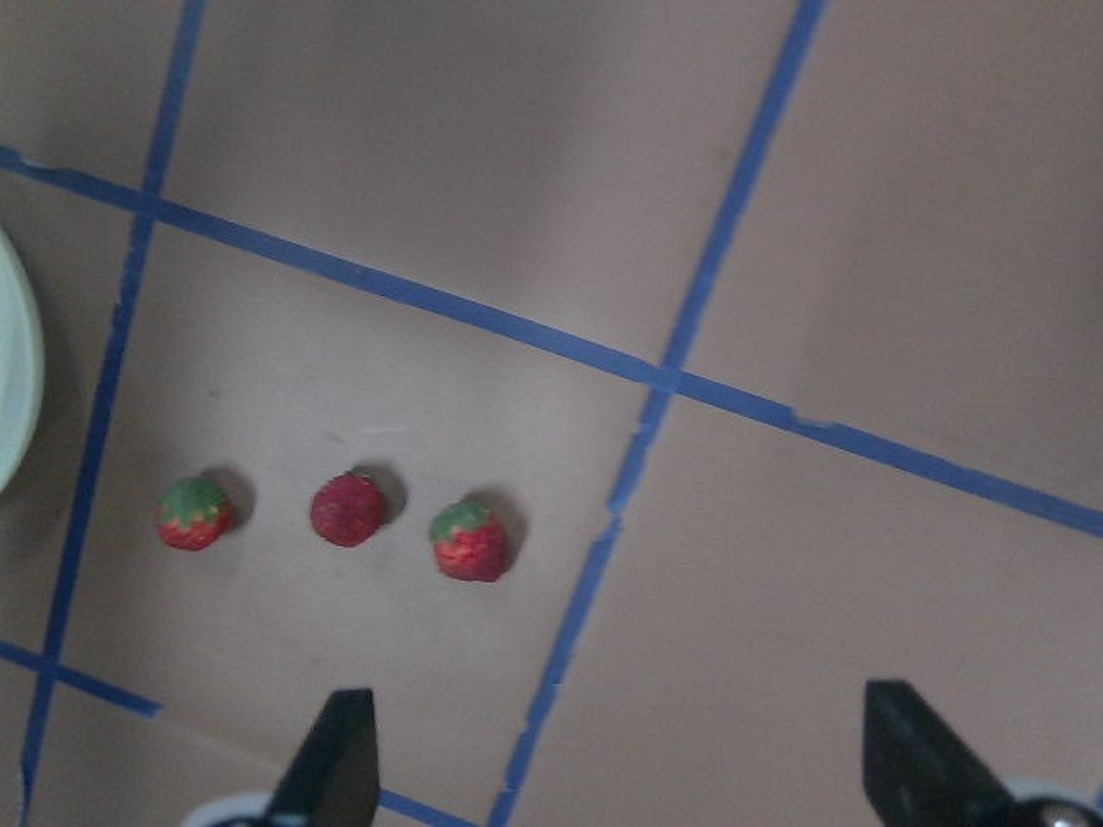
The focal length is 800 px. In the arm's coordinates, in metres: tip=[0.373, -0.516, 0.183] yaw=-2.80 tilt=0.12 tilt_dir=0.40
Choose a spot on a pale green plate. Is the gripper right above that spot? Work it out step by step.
Pale green plate: pixel (21, 335)
Spot straight below the gripper: (638, 502)
Error right in the picture ≈ -0.272 m
Error up in the picture ≈ 0.077 m
Picture right, in the arm's axes = (cos(yaw), sin(yaw)) = (cos(-2.80), sin(-2.80)) = (-0.942, -0.335)
Picture up, in the arm's axes = (-sin(yaw), cos(yaw)) = (0.335, -0.942)
Move = error right * picture right + error up * picture up = -0.272 * (-0.942, -0.335) + 0.077 * (0.335, -0.942) = (0.282, 0.019) m
Target = tip + move = (0.373, -0.516) + (0.282, 0.019) = (0.655, -0.497) m
Distance to move = sqrt(0.282^2 + 0.019^2) = 0.283 m
Lined up (within 0.02 m)? 0.283 >= 0.02, so no
